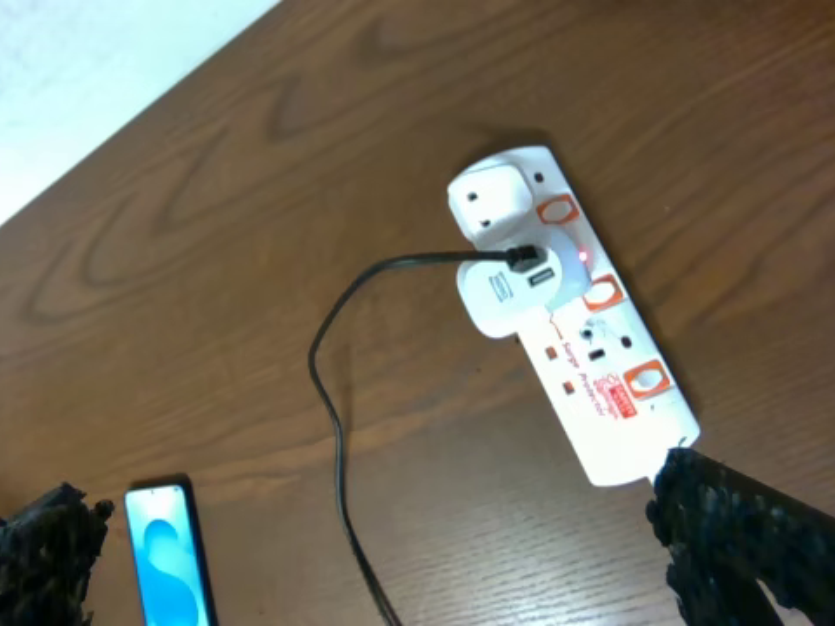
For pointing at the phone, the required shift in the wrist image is down.
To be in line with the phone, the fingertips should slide 0.16 metres to the left.
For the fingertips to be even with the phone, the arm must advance 0.28 metres.
